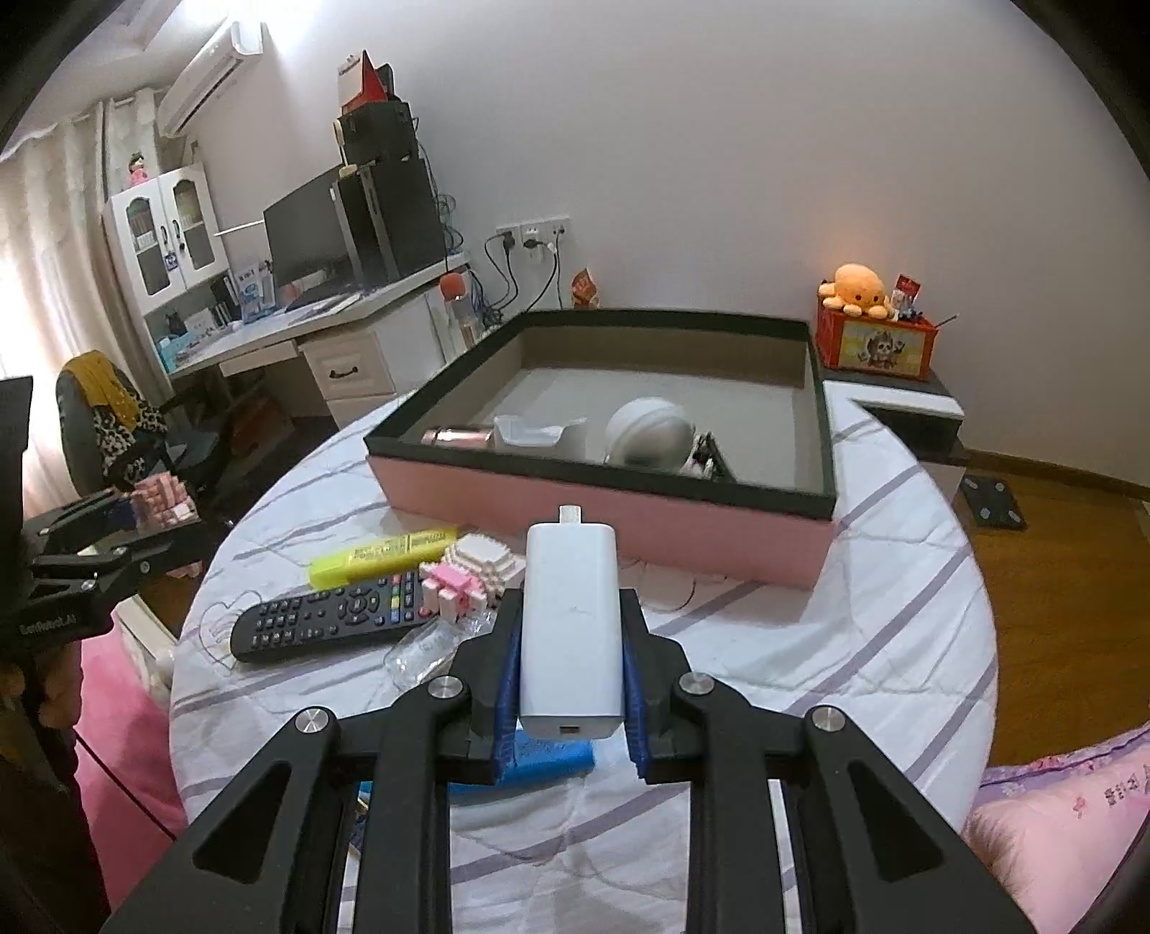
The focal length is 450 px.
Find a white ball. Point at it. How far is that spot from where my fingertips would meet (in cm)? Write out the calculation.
Where the fingertips would meet: pixel (570, 615), depth ≈ 12.9 cm
White ball: pixel (647, 435), depth ≈ 20.7 cm
Ahead = object depth - fingertip depth = 20.7 - 12.9 = 7.8 cm
Right of the fingertips ≈ 3.7 cm
Down from the fingertips ≈ -6.4 cm
Total distance = √(ahead² + right² + down²) = √(7.8² + 3.7² + (-6.4)²) = 10.7 cm
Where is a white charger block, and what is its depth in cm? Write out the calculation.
Position in the image: (571, 633)
Opposite edges: (522, 623), (621, 621)
Size in the image = √((621 - 522)² + (623 - 621)²) = 99 px
True size ≈ 2.1 cm
Depth = focal length · true size / size in the image = 450 · 2.1 / 99 = 9.5 cm
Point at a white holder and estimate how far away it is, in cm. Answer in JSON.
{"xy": [533, 437], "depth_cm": 24.6}
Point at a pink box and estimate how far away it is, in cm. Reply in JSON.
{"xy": [612, 510], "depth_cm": 21.6}
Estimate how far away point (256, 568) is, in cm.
27.0
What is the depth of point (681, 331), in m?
0.368
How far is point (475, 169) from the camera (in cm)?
109.7
